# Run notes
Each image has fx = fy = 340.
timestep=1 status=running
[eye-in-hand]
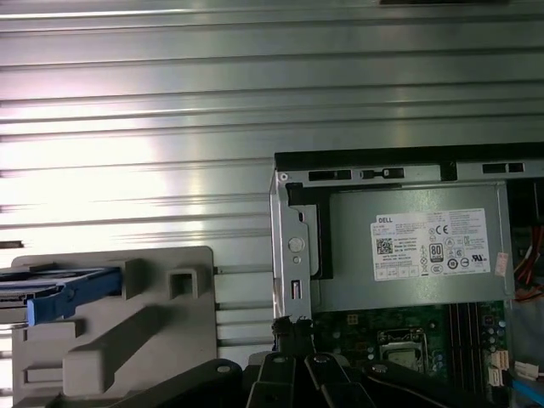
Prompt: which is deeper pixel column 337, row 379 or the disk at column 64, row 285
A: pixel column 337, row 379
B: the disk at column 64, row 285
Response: B: the disk at column 64, row 285

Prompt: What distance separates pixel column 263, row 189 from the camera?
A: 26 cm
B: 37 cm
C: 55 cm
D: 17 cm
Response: B: 37 cm

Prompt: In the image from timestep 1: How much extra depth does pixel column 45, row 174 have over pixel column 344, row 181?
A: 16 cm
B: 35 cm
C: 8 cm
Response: A: 16 cm

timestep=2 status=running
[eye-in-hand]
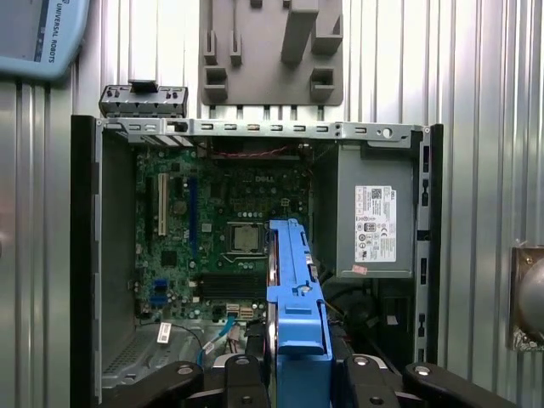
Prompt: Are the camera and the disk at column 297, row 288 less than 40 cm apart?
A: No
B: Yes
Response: B: Yes

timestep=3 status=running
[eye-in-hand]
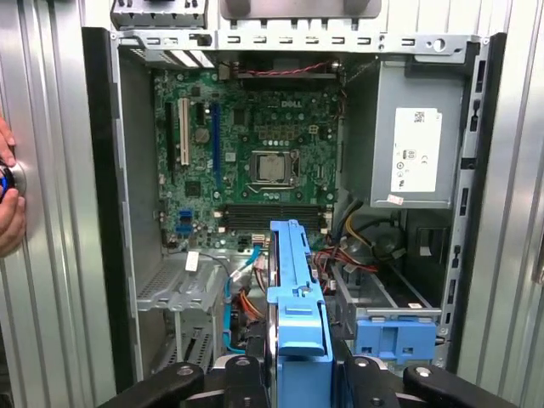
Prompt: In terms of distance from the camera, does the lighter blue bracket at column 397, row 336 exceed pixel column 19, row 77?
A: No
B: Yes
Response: A: No

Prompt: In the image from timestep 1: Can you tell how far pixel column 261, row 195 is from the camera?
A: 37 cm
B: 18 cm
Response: A: 37 cm

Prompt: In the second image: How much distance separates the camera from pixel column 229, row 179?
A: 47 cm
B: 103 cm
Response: A: 47 cm

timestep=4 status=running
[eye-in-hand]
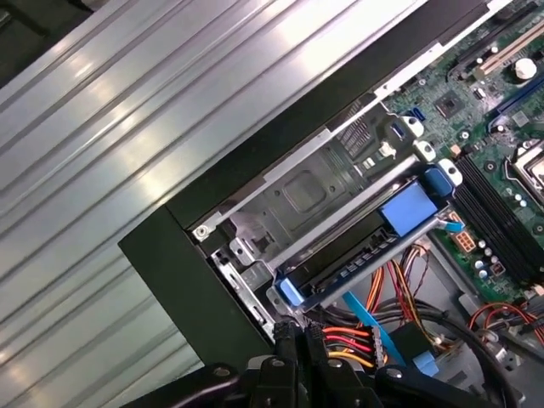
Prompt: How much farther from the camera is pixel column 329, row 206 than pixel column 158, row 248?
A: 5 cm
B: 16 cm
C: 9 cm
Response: B: 16 cm

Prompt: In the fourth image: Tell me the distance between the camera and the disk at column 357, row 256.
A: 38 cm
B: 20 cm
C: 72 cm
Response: B: 20 cm

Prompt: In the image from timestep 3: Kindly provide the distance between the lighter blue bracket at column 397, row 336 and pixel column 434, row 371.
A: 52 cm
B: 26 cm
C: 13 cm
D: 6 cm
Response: B: 26 cm

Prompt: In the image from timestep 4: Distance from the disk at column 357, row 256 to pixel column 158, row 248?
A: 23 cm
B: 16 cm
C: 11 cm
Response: C: 11 cm

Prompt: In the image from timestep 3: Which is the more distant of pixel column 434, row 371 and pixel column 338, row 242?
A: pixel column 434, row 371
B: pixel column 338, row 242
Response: B: pixel column 338, row 242

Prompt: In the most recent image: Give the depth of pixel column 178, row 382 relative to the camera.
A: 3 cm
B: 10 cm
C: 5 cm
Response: B: 10 cm

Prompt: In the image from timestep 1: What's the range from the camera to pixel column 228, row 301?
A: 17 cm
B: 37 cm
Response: B: 37 cm

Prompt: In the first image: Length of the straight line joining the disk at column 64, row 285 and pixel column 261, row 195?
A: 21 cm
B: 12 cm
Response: A: 21 cm

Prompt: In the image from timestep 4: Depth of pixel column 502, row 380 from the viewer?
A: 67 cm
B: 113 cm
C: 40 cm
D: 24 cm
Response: D: 24 cm

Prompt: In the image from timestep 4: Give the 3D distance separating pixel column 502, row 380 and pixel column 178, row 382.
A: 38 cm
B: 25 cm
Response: B: 25 cm

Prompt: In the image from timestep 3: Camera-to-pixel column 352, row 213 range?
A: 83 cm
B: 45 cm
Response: B: 45 cm

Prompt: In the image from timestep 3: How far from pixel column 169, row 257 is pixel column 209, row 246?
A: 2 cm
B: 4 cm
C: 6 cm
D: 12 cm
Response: C: 6 cm

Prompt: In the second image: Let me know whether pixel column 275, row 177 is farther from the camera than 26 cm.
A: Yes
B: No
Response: A: Yes

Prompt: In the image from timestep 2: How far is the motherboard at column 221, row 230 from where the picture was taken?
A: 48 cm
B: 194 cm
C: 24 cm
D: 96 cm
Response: A: 48 cm

